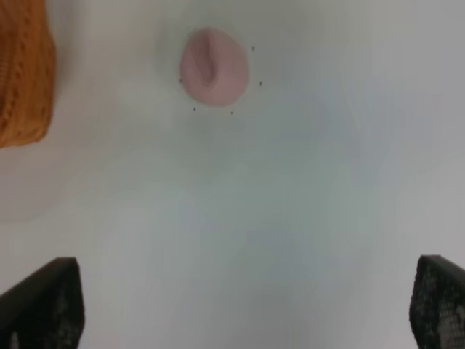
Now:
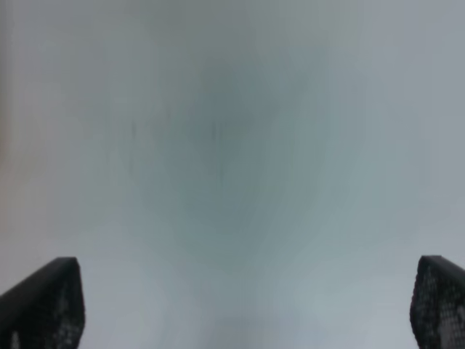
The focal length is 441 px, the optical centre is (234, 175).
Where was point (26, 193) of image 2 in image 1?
[85, 103]
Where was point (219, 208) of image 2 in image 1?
[261, 109]
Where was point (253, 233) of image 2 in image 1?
[295, 131]
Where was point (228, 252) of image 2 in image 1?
[271, 149]
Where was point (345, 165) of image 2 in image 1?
[381, 64]
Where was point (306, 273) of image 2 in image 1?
[350, 167]
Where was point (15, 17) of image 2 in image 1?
out of view
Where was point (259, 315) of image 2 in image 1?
[305, 210]
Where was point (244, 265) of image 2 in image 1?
[287, 161]
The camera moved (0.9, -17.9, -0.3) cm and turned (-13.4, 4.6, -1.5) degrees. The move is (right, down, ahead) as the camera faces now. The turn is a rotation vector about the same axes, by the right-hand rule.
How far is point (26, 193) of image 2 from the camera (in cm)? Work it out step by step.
Same point in image 1: (85, 103)
Lens distortion: small
With the camera's turn undone = (85, 103) rotated by (13.4, -4.6, 1.5) degrees = (35, -19)
Parallax in y = -19 - 193 = -212 px
Pixels from centre = -19 - 175 = -194 px
Depth = (focal length * move down - pixels from centre * move ahead) / parallax = (441 * (-17.9) - (-194) * (-0.3)) / (-212) = (-7893.9 - 58.2) / (-212) = -7952.1 / (-212) = 37.5 cm
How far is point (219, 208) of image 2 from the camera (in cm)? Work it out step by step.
Same point in image 1: (261, 109)
Lens distortion: small
With the camera's turn undone = (261, 109) rotated by (13.4, -4.6, 1.5) degrees = (229, -2)
Parallax in y = -2 - 208 = -210 px
Pixels from centre = -2 - 175 = -177 px
Depth = (focal length * move down - pixels from centre * move ahead) / parallax = (441 * (-17.9) - (-177) * (-0.3)) / (-210) = (-7893.9 - 53.1) / (-210) = -7947 / (-210) = 37.8 cm
